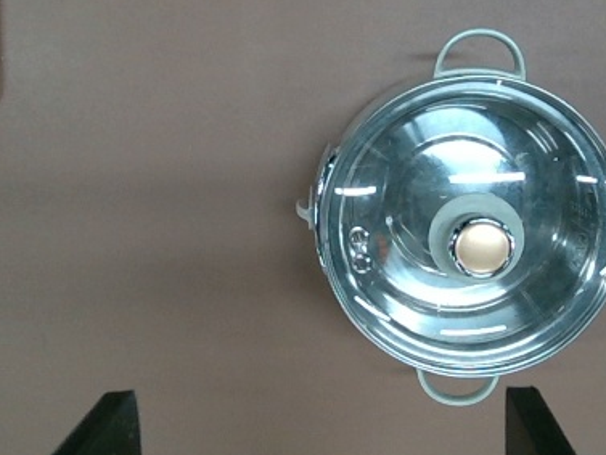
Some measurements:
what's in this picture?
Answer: a round pot with a clear lid and pale grey-green handles sits on a plain brown surface, with two dark gripper fingers at the bottom edge.
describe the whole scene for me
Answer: looking down, there's a round pot on the right with a shiny see-through lid, a beige knob in the middle and looped handles at the top and bottom. the left side is mostly empty brown surface with soft shadows. two black gripper fingers poke in from the bottom edge.
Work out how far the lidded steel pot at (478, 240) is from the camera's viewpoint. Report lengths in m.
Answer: 0.435 meters
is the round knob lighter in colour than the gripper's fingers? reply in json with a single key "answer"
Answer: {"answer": "yes"}
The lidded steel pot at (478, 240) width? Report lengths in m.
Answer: 0.237 meters
